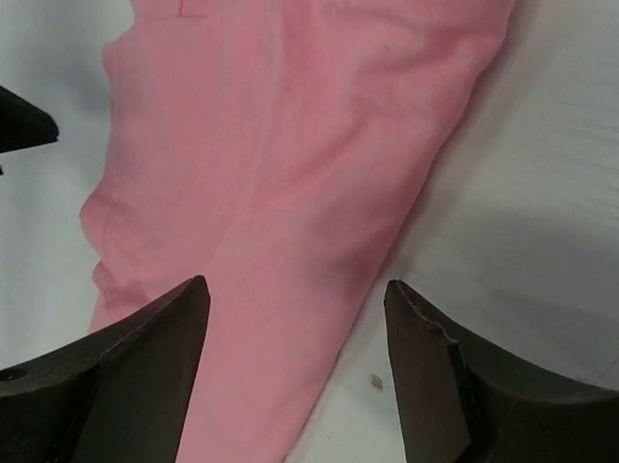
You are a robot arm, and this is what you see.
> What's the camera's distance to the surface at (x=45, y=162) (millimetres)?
411 mm.
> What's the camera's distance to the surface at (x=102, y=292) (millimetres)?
323 mm.
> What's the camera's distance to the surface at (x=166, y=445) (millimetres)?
109 mm.
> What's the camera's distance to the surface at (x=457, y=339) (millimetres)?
93 mm.
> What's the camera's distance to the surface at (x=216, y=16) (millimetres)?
222 mm.
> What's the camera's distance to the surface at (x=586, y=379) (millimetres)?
131 mm.
